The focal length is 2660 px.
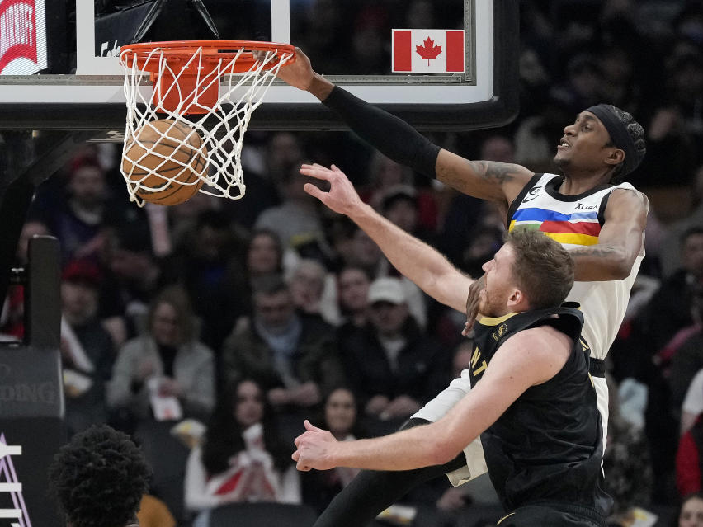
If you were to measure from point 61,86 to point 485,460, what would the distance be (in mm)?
2717

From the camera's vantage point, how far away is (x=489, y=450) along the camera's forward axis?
742 centimetres

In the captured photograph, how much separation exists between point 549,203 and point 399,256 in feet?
1.76

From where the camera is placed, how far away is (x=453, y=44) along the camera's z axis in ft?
32.6

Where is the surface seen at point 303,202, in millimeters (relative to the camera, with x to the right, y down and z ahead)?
(-305, -386, 16829)

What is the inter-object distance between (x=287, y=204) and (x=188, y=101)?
24.6 ft

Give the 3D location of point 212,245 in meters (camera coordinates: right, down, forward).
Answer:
(-0.85, -0.11, 16.28)

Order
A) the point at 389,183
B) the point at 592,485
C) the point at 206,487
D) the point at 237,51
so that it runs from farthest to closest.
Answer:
the point at 389,183
the point at 206,487
the point at 237,51
the point at 592,485

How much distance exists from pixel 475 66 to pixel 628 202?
1.53 metres

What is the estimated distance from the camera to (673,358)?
629 inches

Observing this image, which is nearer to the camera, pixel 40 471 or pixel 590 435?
pixel 590 435

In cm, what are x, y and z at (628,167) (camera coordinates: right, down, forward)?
(94, -33, 907)

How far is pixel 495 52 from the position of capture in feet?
32.3

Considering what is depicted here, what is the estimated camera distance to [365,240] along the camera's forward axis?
54.3 feet

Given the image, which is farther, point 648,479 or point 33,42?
point 648,479

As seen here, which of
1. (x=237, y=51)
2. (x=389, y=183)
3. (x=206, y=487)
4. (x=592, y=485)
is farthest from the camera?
(x=389, y=183)

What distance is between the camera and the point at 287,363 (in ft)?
50.8

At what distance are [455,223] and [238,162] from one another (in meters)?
8.02

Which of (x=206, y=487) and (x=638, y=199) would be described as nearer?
(x=638, y=199)

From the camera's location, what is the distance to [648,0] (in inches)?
788

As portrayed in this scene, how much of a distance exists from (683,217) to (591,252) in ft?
32.4

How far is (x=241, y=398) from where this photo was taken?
1478 cm

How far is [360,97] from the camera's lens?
9812mm
